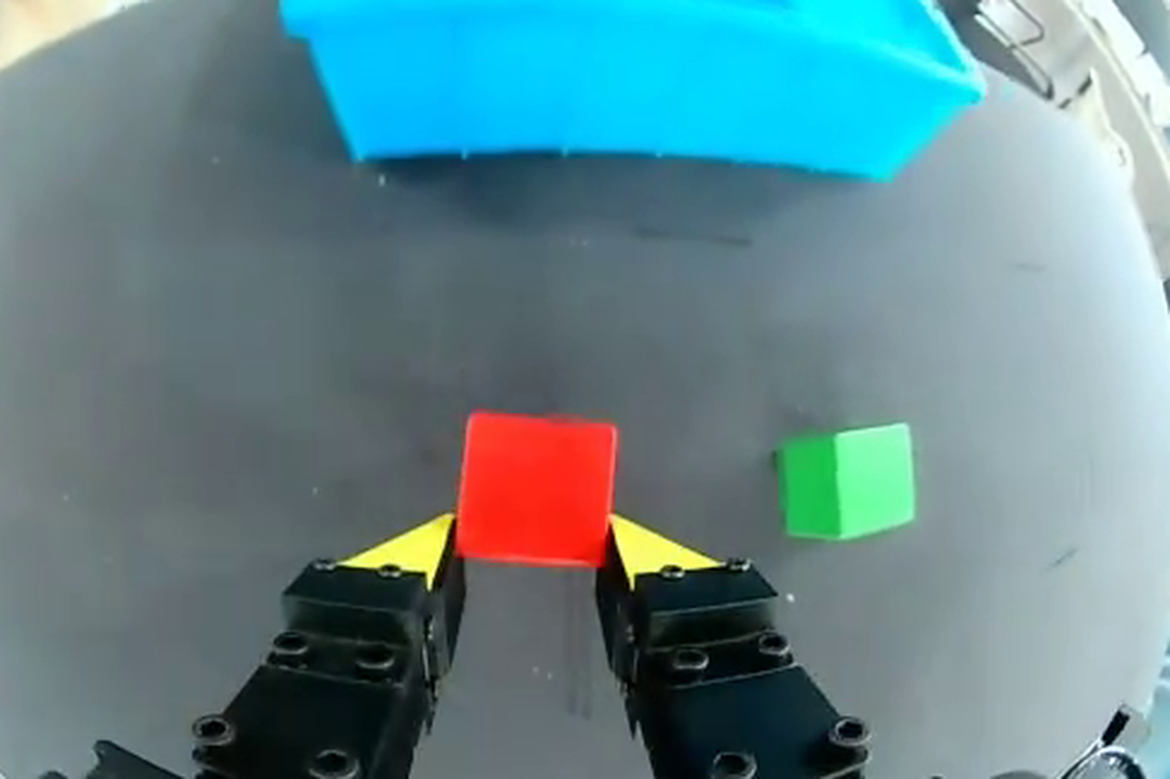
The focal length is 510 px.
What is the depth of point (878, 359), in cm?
15.4
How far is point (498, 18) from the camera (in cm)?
10.8
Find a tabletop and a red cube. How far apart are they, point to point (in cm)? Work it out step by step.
Tabletop: pixel (176, 465), depth ≈ 13.0 cm
Red cube: pixel (534, 489), depth ≈ 11.1 cm
Gap in the image plane ≈ 11.5 cm
Depth gap = 13.0 − 11.1 = 1.9 cm
Total distance = √(gap in the image plane² + depth gap²) = √(11.5² + 1.9²) = 11.7 cm
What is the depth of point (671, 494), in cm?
13.7
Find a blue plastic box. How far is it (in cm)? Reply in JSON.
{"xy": [606, 102], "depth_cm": 14.3}
